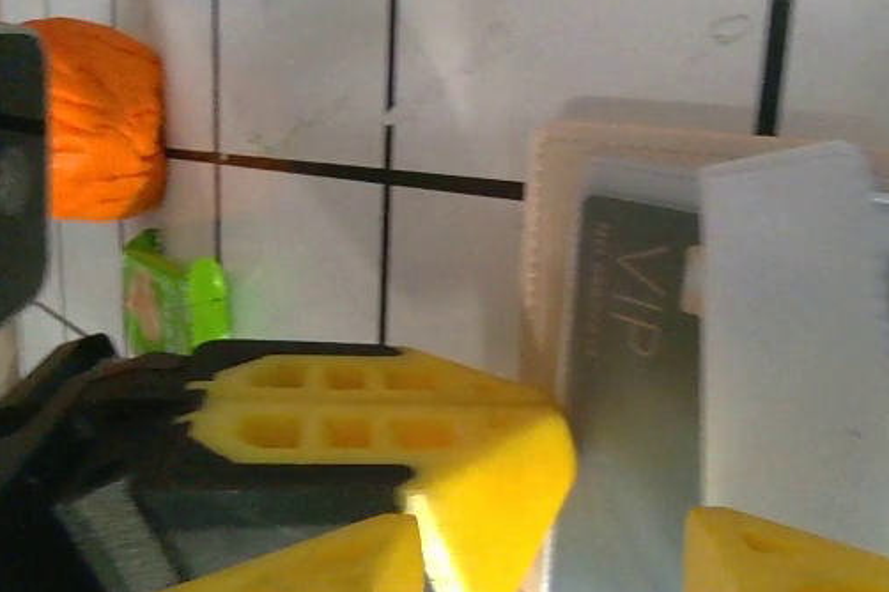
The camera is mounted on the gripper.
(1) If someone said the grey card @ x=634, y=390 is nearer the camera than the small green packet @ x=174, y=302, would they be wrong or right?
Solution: Right.
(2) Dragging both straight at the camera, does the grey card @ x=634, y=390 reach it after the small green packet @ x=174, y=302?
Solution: No.
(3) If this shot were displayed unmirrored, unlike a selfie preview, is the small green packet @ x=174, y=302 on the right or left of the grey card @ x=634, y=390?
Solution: Left.
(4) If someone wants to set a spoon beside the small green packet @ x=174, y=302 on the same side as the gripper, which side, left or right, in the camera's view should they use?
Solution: Right.
